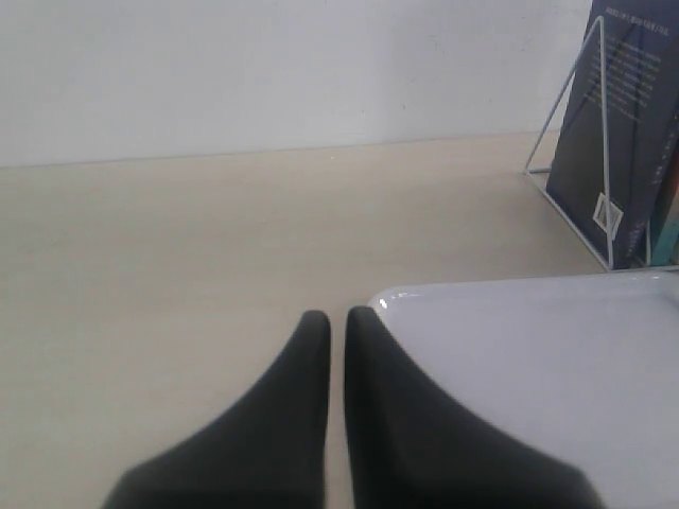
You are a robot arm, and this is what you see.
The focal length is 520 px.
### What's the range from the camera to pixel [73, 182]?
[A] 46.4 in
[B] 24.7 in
B

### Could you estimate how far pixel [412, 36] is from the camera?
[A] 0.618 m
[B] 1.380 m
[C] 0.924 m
A

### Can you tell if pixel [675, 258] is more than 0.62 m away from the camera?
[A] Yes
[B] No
B

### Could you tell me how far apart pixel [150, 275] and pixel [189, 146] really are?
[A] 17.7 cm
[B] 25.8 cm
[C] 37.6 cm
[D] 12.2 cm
B

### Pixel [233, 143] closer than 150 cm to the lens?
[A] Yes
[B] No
A

